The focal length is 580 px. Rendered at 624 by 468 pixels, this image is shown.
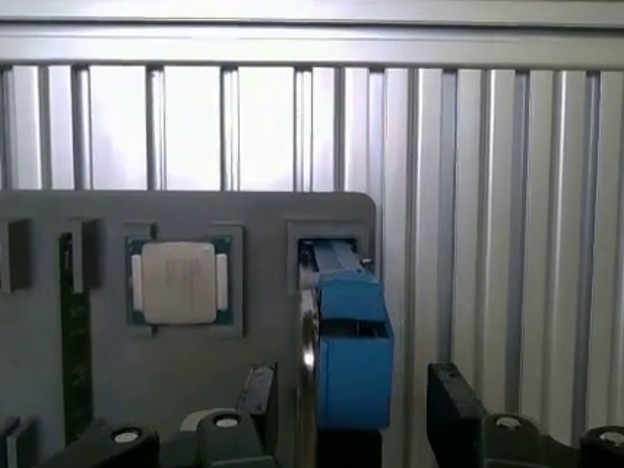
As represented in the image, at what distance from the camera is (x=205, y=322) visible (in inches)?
11.85

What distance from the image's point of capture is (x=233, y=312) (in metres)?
0.302

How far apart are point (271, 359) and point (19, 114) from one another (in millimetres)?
187

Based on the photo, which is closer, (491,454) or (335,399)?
(491,454)

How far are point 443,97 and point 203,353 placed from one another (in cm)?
19.0

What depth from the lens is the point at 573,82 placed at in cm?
31.3

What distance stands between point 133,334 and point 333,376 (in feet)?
0.587

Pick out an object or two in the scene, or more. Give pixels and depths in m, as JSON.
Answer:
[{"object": "disk", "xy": [351, 348], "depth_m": 0.161}]

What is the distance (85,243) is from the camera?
0.286 m

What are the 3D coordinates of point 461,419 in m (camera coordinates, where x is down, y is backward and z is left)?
(0.038, -0.121, -0.031)

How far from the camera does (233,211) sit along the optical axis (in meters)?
0.305

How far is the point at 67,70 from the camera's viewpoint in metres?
0.301

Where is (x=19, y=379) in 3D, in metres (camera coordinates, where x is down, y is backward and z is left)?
(0.079, -0.312, 0.158)

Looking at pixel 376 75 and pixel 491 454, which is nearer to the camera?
pixel 491 454

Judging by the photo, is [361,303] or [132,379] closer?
[361,303]

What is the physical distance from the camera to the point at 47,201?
0.299 m

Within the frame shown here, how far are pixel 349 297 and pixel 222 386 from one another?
168 mm

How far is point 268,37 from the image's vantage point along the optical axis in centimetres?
30.3
